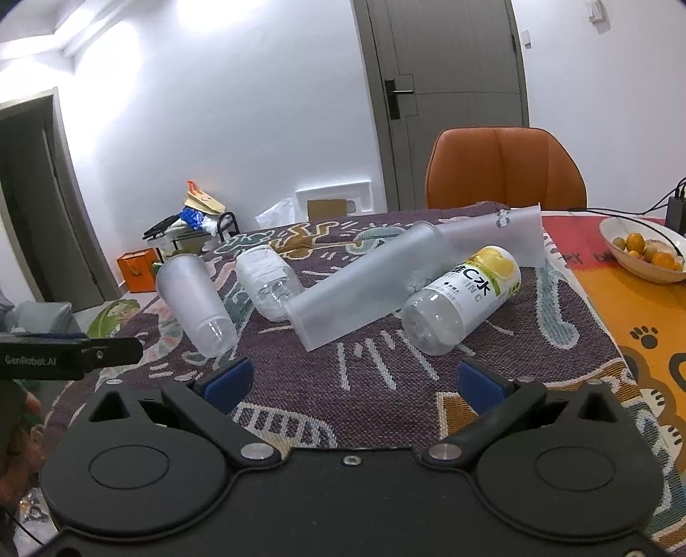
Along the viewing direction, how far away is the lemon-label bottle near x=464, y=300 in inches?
10.5 in.
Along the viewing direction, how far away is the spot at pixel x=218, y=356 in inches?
13.4 in.
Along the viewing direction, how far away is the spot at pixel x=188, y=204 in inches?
73.2 in.
